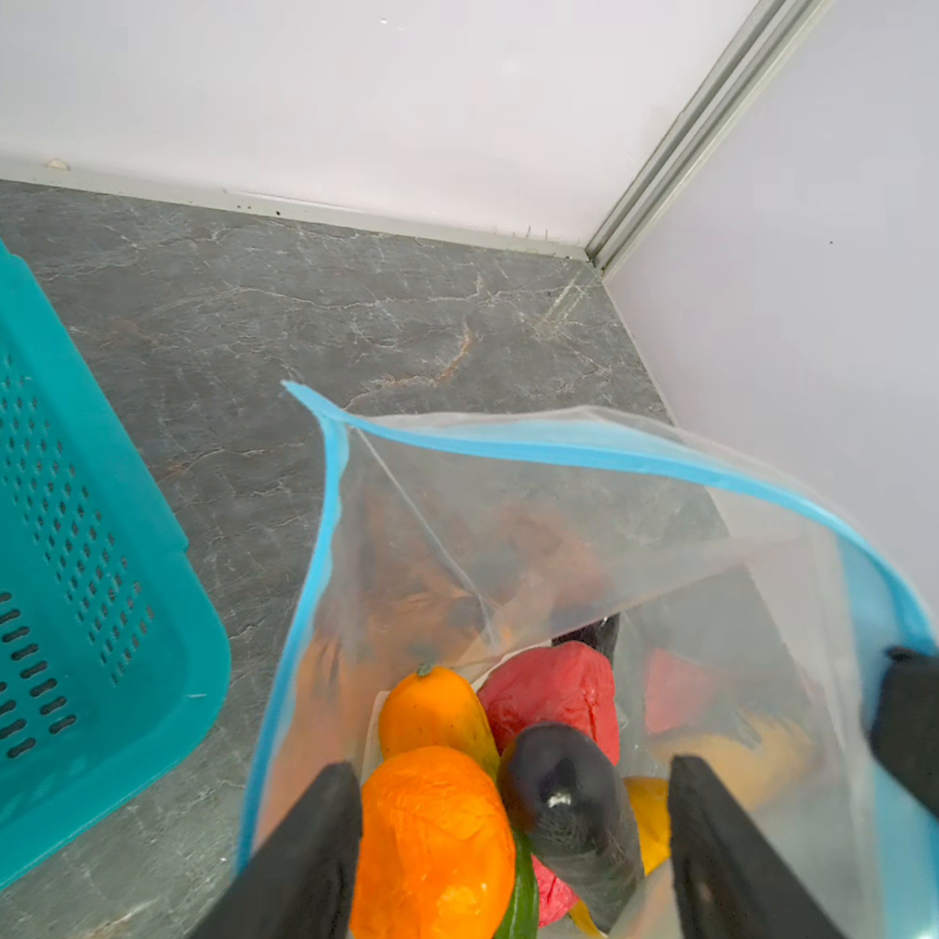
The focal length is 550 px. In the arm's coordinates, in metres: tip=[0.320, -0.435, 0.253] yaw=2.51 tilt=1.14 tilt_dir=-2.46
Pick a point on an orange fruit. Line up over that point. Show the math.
Orange fruit: at (436, 851)
Going straight down, the gripper lands at: (263, 861)
Error right in the picture ≈ 0.025 m
Error up in the picture ≈ -0.003 m
Picture right, in the arm's axes = (cos(yaw), sin(yaw)) = (cos(2.51), sin(2.51)) = (-0.807, 0.590)
Picture up, in the arm's axes = (-sin(yaw), cos(yaw)) = (-0.590, -0.807)
Move = error right × picture right + error up × picture up = 0.025 × (-0.807, 0.590) + (-0.003) × (-0.590, -0.807) = (-0.018, 0.017) m
Goal = tip + move = (0.320, -0.435) + (-0.018, 0.017) = (0.302, -0.418) m
Distance to move = √((-0.018)² + 0.017²) = 0.025 m
Lined up before moving (within 0.02 m)? 0.025 ≥ 0.02, so no
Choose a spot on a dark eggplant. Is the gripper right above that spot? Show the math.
Dark eggplant: at (561, 786)
Going straight down, the gripper lands at: (263, 861)
Error right in the picture ≈ 0.067 m
Error up in the picture ≈ 0.015 m
Picture right, in the arm's axes = (cos(yaw), sin(yaw)) = (cos(2.51), sin(2.51)) = (-0.807, 0.590)
Picture up, in the arm's axes = (-sin(yaw), cos(yaw)) = (-0.590, -0.807)
Move = error right × picture right + error up × picture up = 0.067 × (-0.807, 0.590) + 0.015 × (-0.590, -0.807) = (-0.063, 0.027) m
Goal = tip + move = (0.320, -0.435) + (-0.063, 0.027) = (0.257, -0.408) m
Distance to move = √((-0.063)² + 0.027²) = 0.069 m
Lined up (within 0.02 m)? 0.069 ≥ 0.02, so no
